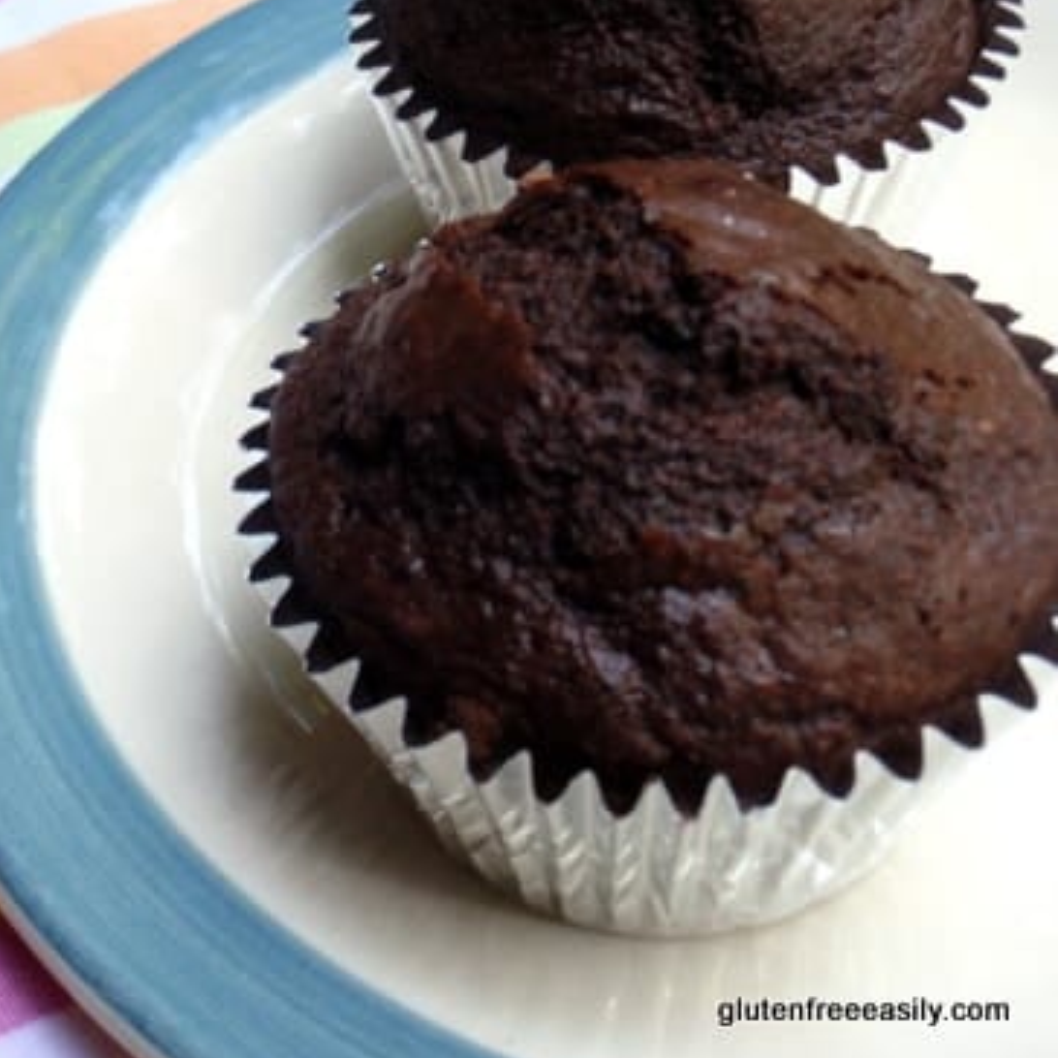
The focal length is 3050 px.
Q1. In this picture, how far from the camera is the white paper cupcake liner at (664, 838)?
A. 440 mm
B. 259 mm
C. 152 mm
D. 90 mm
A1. B

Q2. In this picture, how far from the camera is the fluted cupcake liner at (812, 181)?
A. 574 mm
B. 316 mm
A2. B

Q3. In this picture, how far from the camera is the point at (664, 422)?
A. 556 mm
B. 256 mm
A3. B

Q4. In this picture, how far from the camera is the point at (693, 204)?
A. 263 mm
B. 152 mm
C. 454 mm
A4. A

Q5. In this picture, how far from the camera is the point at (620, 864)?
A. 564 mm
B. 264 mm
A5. B

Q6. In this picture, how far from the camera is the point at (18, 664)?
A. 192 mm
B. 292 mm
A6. B

